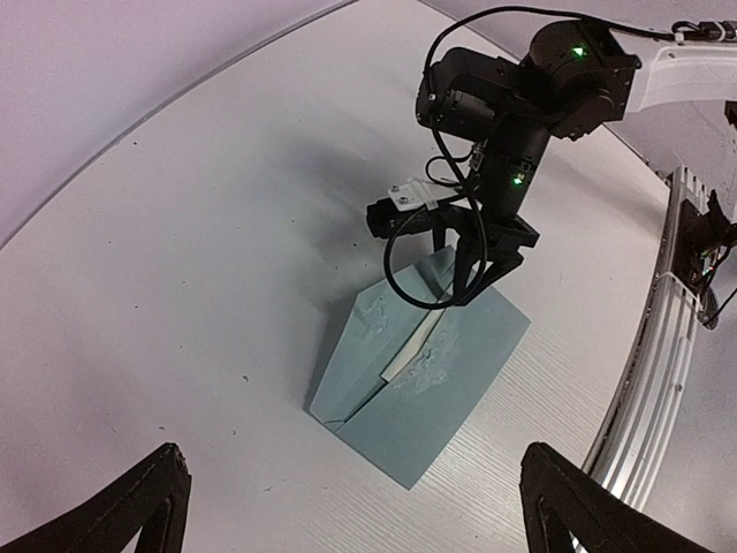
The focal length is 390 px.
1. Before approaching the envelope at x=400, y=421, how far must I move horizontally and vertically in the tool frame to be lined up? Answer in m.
right: 0.041 / down: 0.200
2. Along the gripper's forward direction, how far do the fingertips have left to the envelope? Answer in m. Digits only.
0.202
